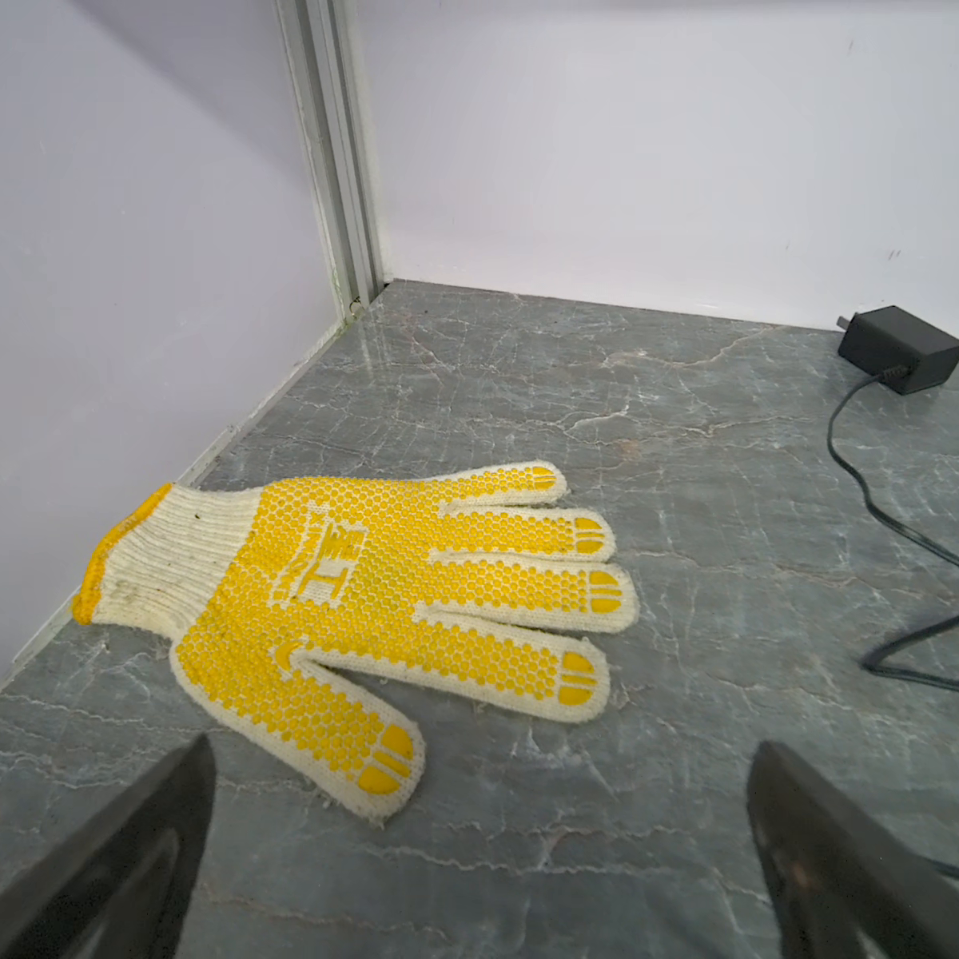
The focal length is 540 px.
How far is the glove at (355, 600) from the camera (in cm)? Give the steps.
Actual span ≈ 13.8 cm
Opposite edges: (348, 479), (370, 818)
Span in pixels = √((370 - 348)² + (818 - 479)²) = 340 px
Depth = focal length · actual span / span in pixels = 540 · 13.8 / 340 = 21.9 cm
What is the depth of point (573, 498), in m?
0.27
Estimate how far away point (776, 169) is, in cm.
35.1
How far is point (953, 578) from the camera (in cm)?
22.9
